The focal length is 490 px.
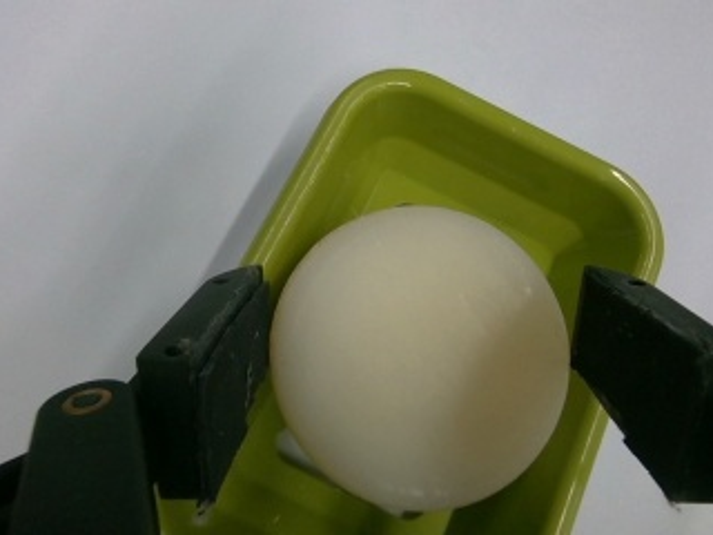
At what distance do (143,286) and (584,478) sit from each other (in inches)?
5.03

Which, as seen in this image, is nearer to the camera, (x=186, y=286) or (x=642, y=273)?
(x=642, y=273)

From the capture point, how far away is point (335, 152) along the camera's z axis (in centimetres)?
12.1

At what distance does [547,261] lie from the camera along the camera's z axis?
144mm

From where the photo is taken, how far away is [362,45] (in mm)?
169

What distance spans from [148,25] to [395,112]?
0.095 m

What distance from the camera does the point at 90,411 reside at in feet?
0.208

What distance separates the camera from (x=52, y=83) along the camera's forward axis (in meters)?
0.157

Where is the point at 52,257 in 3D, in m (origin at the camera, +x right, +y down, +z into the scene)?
(-0.089, -0.003, 0.145)

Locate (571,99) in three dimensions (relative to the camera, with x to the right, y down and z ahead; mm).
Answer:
(79, -61, 172)

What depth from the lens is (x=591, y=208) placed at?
0.429 ft

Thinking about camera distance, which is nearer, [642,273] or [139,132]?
[642,273]

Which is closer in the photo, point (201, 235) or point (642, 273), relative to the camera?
point (642, 273)

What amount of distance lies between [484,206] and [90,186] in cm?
12.1

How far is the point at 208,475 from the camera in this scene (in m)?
0.071

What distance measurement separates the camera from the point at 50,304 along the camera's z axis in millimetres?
142

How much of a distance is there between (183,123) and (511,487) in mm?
142

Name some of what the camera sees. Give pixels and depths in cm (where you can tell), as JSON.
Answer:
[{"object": "lime-green rectangular tray", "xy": [397, 92], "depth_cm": 12.4}, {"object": "cream-white ball", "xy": [420, 348]}]
